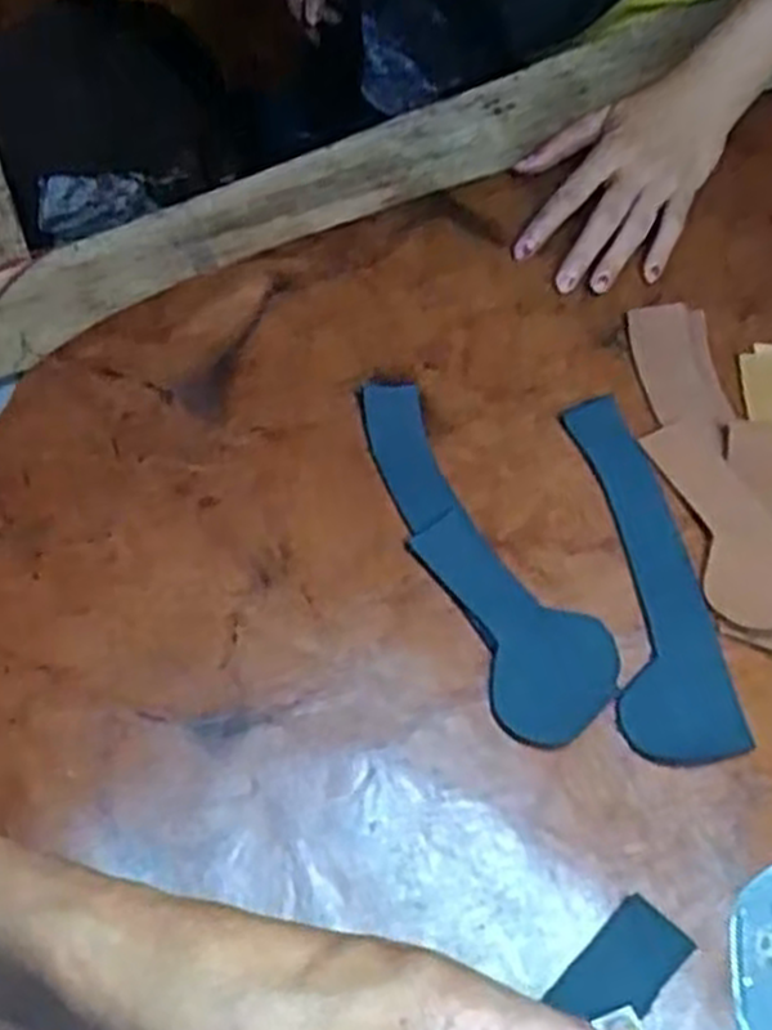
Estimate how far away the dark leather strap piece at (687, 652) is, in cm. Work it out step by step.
Endpoints: (576, 405), (696, 766)
Real size ≈ 19.9 cm
Size in pixels = √((696 - 576)² + (766 - 405)²) = 380 px
Focal length ≈ 1030 px
Depth = focal length · real size / size in pixels = 1030 · 19.9 / 380 = 53.9 cm
